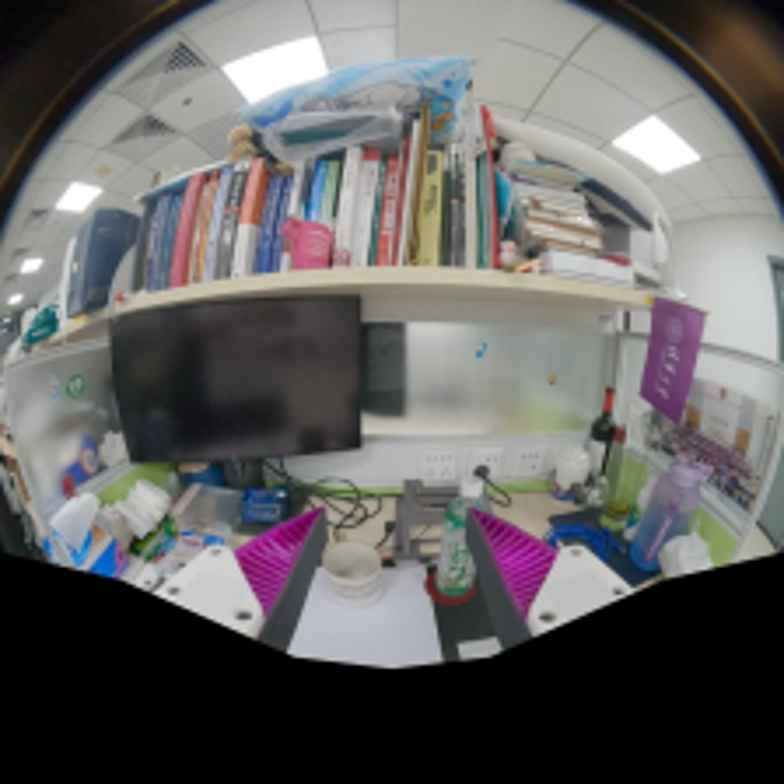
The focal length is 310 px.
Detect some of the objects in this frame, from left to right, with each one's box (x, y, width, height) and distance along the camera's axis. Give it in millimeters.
- black monitor: [112, 298, 248, 164], 519 mm
- book: [168, 172, 38, 115], 416 mm
- book: [214, 158, 38, 122], 409 mm
- book: [231, 158, 39, 118], 413 mm
- book: [252, 175, 32, 98], 471 mm
- pink cup: [284, 217, 48, 53], 387 mm
- white paper sheet: [287, 564, 157, 104], 341 mm
- book: [318, 161, 22, 70], 437 mm
- white bowl: [322, 542, 60, 64], 439 mm
- book: [332, 147, 32, 119], 381 mm
- book: [350, 150, 32, 116], 400 mm
- book: [374, 158, 25, 108], 423 mm
- book: [416, 150, 28, 116], 437 mm
- clear green plastic bottle: [438, 476, 52, 119], 381 mm
- dark wine bottle: [588, 385, 28, 95], 611 mm

